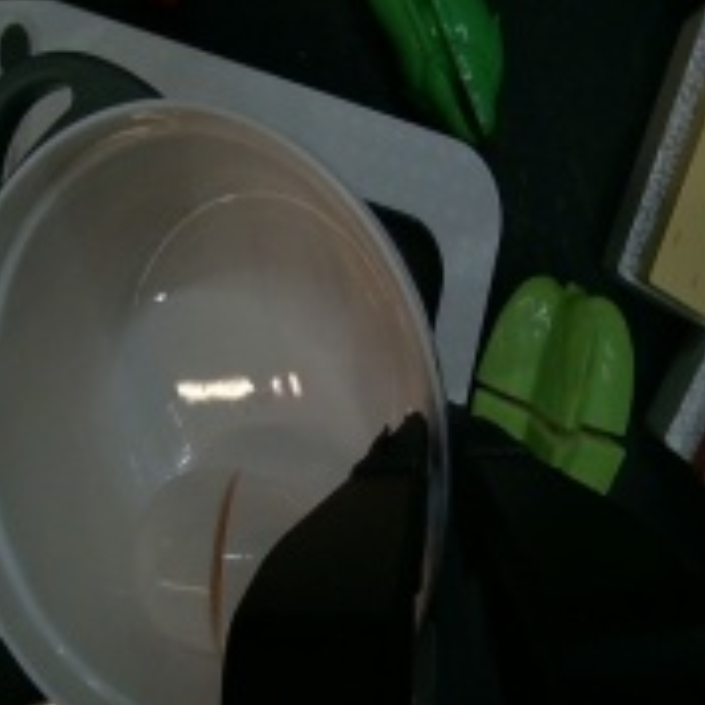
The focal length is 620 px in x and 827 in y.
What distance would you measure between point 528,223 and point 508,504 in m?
0.088

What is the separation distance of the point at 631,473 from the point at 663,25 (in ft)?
0.303

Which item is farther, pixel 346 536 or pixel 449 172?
pixel 449 172

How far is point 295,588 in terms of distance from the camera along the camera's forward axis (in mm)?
79

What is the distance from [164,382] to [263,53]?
0.235 feet

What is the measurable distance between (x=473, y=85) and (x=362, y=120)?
0.095ft

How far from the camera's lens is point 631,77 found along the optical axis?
0.530 ft

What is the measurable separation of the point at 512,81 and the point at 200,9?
8.6 cm

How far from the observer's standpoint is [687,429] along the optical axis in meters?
0.154

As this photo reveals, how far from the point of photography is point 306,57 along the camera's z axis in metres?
0.171

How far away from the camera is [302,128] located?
0.163 meters

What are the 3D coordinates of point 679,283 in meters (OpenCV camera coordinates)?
(0.077, -0.012, 0.141)

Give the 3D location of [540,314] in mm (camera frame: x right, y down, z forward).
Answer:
(48, -7, 154)

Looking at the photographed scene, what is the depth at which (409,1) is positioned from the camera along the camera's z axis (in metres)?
0.150

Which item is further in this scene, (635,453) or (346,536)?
(635,453)

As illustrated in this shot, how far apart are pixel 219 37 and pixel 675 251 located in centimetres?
12.5

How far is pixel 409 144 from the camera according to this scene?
0.159 metres

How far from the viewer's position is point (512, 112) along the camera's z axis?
0.166 m

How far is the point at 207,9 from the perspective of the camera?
17.3 centimetres

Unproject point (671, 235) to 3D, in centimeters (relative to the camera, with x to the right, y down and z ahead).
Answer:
(7.5, -2.1, 14.0)

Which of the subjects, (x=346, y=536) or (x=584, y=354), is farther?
(x=584, y=354)
